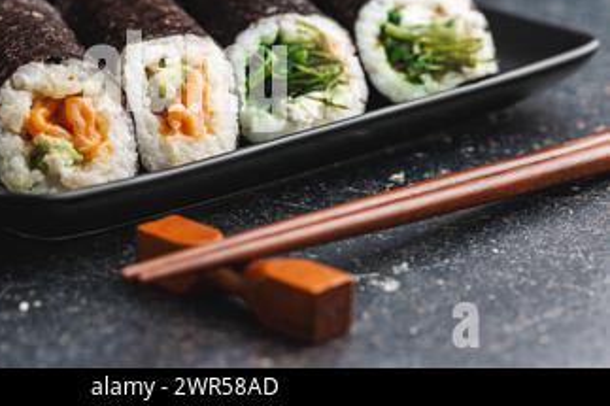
[request] Tell me the distance from the viewpoint to the sushi roll near [393, 14].
[reply] 60.2 cm.
[request] Find the depth of the chopstick rest near [261, 282].
[reply] 47.7 cm.
[request] What's the camera's distance to the surface at [397, 321]?
[reply] 48.8 cm.
[request] Quick one: depth of the surface at [169, 116]?
[reply] 54.5 cm.
